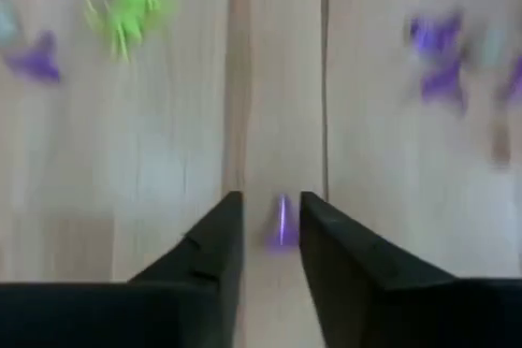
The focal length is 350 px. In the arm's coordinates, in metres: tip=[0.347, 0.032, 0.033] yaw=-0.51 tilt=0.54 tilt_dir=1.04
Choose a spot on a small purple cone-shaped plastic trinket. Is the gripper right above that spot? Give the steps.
Small purple cone-shaped plastic trinket: at (284, 241)
Where the gripper would land: (268, 212)
Offset right in the picture ~ 0.006 m
Offset up in the picture ~ -0.011 m
Picture right, in the arm's axes = (cos(yaw), sin(yaw)) = (cos(-0.51), sin(-0.51)) = (0.873, -0.488)
Picture up, in the arm's axes = (-sin(yaw), cos(yaw)) = (0.488, 0.873)
Move = offset right * picture right + offset up * picture up = 0.006 * (0.873, -0.488) + (-0.011) * (0.488, 0.873) = (0.000, -0.013) m
New position = tip + move = (0.347, 0.032) + (0.000, -0.013) = (0.347, 0.019) m
Length of the move = sqrt(0.000**2 + (-0.013)**2) = 0.013 m
Lined up (within 0.02 m)? 0.013 < 0.02, so yes
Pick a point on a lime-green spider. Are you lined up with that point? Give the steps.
Lime-green spider: at (131, 9)
Where the gripper would land: (268, 212)
Offset right in the picture ~ -0.060 m
Offset up in the picture ~ 0.087 m
Picture right, in the arm's axes = (cos(yaw), sin(yaw)) = (cos(-0.51), sin(-0.51)) = (0.873, -0.488)
Picture up, in the arm's axes = (-sin(yaw), cos(yaw)) = (0.488, 0.873)
Move = offset right * picture right + offset up * picture up = -0.060 * (0.873, -0.488) + 0.087 * (0.488, 0.873) = (-0.010, 0.105) m
New position = tip + move = (0.347, 0.032) + (-0.010, 0.105) = (0.337, 0.137) m
Length of the move = sqrt((-0.010)**2 + 0.105**2) = 0.105 m
Lined up (within 0.02 m)? 0.105 >= 0.02, so no
